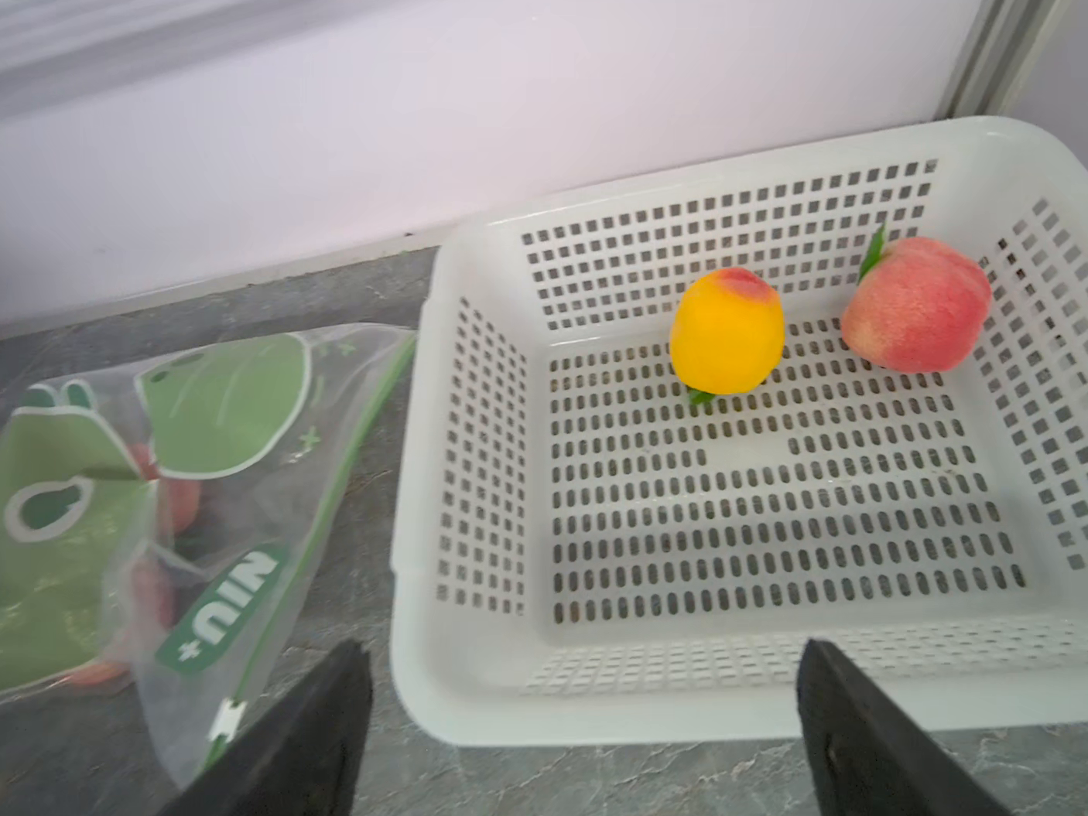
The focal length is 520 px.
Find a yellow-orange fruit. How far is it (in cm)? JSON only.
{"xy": [727, 332], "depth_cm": 30.0}
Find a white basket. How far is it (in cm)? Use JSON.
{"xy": [1037, 526], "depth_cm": 28.0}
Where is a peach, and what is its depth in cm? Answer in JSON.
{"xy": [918, 307], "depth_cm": 28.2}
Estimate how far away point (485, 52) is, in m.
0.36
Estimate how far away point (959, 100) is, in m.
0.41
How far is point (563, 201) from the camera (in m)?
0.32
